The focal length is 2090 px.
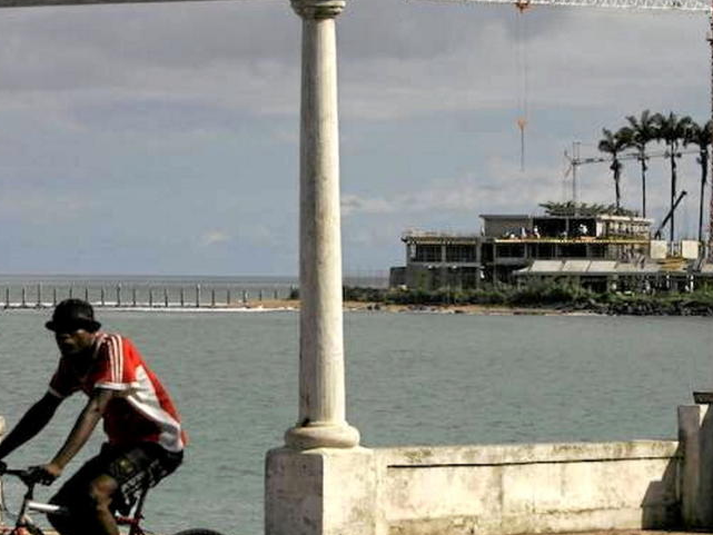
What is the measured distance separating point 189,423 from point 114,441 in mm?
57980

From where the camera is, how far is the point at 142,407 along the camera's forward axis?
9.94 m

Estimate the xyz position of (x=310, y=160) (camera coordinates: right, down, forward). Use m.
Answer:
(-0.34, -0.79, 15.56)

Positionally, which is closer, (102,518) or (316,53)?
(102,518)

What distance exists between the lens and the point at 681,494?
17834 millimetres

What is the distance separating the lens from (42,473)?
970cm

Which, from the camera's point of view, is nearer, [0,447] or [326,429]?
[0,447]

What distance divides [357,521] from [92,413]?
19.4ft

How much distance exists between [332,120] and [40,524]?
1543cm

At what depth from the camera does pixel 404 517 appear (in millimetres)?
15975

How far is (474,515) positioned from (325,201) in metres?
2.85

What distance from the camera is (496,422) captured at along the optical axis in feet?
240

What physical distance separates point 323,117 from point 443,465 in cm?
290

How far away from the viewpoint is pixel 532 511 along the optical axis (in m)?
16.8

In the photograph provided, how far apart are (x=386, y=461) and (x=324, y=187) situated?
6.99 feet

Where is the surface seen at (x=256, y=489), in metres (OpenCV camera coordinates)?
(-2.10, 4.67, 43.87)

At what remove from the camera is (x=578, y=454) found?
674 inches

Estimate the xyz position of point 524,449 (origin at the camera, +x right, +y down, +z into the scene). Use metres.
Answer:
(1.34, 1.46, 16.76)

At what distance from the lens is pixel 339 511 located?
50.1ft

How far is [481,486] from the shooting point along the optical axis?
16.5 m

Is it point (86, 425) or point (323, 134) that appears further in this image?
point (323, 134)
